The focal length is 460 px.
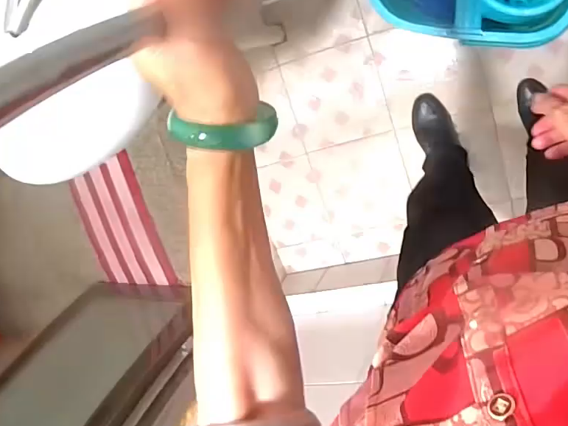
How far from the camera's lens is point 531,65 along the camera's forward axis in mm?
905

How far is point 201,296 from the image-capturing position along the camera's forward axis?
0.27 meters

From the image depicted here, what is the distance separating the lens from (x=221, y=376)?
0.882ft

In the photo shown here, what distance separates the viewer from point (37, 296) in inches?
67.42

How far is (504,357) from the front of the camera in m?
0.18

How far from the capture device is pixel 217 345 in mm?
270

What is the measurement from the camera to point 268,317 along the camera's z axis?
0.928ft

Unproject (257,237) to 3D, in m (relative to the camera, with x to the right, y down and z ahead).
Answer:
(-0.017, 0.015, 0.281)

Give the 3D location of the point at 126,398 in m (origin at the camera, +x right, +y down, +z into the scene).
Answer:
(-0.379, 0.389, 0.919)

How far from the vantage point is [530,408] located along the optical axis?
157mm

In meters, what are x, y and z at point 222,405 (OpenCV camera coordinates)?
(-0.045, 0.118, 0.268)

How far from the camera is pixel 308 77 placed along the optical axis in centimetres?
115.8
